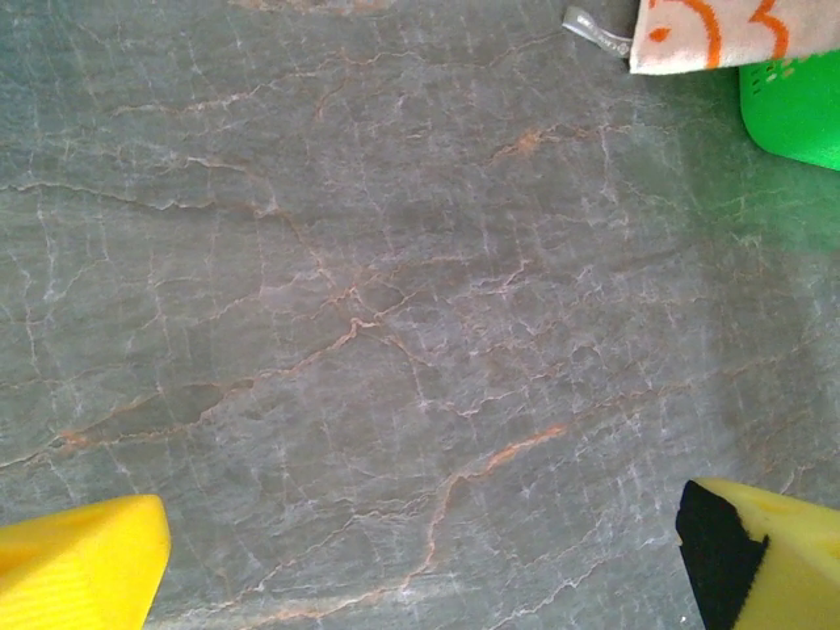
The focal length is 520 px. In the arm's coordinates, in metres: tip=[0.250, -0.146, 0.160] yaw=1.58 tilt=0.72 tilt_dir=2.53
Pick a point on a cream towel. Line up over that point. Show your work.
Cream towel: at (709, 32)
Going straight down, the gripper lands at: (269, 433)
Offset right in the image ≈ 0.276 m
Offset up in the image ≈ 0.252 m
Image right, in the arm's axes = (cos(yaw), sin(yaw)) = (cos(1.58), sin(1.58)) = (-0.009, 1.000)
Image up, in the arm's axes = (-sin(yaw), cos(yaw)) = (-1.000, -0.009)
Move = offset right × image right + offset up × image up = 0.276 × (-0.009, 1.000) + 0.252 × (-1.000, -0.009) = (-0.254, 0.274) m
Target = tip + move = (0.250, -0.146) + (-0.254, 0.274) = (-0.004, 0.128) m
Length of the move = √((-0.254)² + 0.274²) = 0.374 m
Lined up before moving (within 0.02 m)? 0.374 ≥ 0.02, so no
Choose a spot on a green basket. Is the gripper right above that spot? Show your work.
Green basket: at (794, 110)
Going straight down, the gripper lands at: (269, 433)
Offset right in the image ≈ 0.332 m
Offset up in the image ≈ 0.200 m
Image right, in the arm's axes = (cos(yaw), sin(yaw)) = (cos(1.58), sin(1.58)) = (-0.009, 1.000)
Image up, in the arm's axes = (-sin(yaw), cos(yaw)) = (-1.000, -0.009)
Move = offset right × image right + offset up × image up = 0.332 × (-0.009, 1.000) + 0.200 × (-1.000, -0.009) = (-0.203, 0.330) m
Target = tip + move = (0.250, -0.146) + (-0.203, 0.330) = (0.047, 0.184) m
Length of the move = √((-0.203)² + 0.330²) = 0.387 m
Lined up (within 0.02 m)? 0.387 ≥ 0.02, so no
